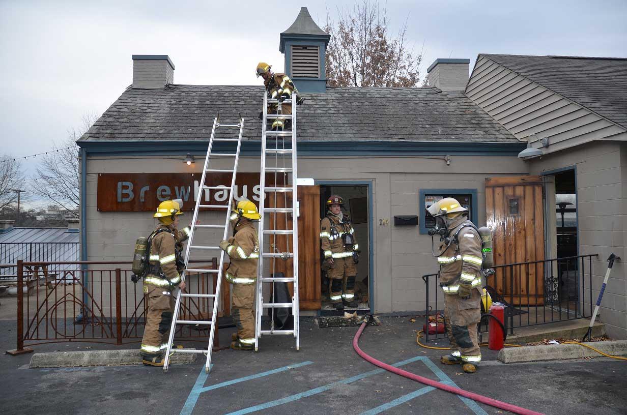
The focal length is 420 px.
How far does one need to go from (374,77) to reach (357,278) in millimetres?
13890

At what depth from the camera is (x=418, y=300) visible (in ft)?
26.7

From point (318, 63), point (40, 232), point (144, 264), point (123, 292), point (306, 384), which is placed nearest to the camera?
point (306, 384)

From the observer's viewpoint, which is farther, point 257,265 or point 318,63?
point 318,63

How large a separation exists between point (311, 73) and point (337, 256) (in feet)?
17.3

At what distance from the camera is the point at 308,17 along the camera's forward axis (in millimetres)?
11484

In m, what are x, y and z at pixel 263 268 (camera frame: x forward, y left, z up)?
(8.03, 0.96, -1.17)

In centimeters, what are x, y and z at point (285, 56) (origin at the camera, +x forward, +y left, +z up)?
(1108, 73, 397)

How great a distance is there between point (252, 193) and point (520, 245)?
511cm

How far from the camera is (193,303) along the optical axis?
6914 mm

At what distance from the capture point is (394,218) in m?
8.16

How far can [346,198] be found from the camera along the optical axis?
11461 millimetres

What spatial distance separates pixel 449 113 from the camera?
377 inches

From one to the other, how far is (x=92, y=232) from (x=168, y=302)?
3.34 metres

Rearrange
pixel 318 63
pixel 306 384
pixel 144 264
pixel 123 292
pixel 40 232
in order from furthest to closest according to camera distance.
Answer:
pixel 40 232, pixel 318 63, pixel 123 292, pixel 144 264, pixel 306 384

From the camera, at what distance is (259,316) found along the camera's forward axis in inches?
234

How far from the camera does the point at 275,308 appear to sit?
6.79 metres

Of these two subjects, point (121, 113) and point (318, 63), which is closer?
point (121, 113)

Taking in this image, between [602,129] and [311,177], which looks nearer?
[602,129]

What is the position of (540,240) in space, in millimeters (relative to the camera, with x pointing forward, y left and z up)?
(7855, -4226, -612)

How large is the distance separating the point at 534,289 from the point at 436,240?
1.91 m

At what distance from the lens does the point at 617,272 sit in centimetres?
628

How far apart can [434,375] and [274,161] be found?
489cm
